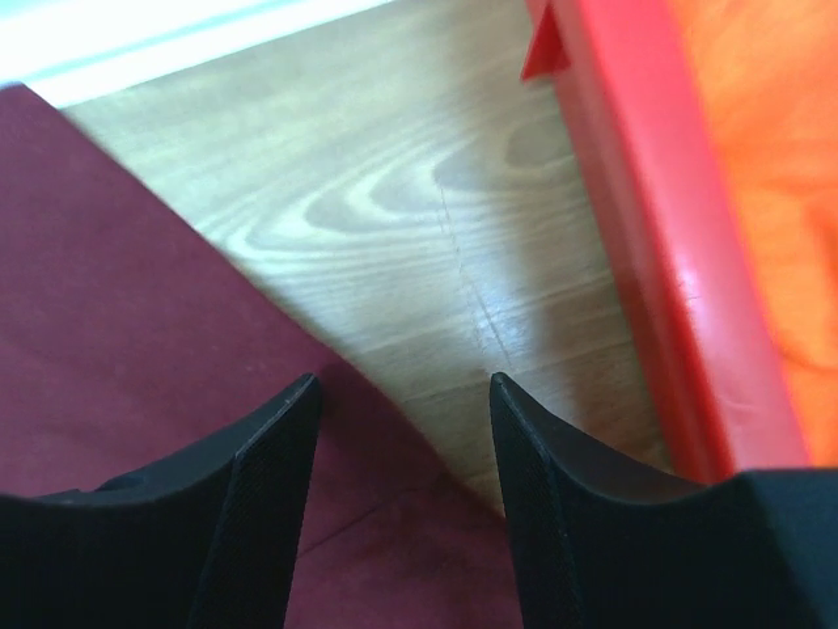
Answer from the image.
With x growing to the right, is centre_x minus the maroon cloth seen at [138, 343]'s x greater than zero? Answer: yes
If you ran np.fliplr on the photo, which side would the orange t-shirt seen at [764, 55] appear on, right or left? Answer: left
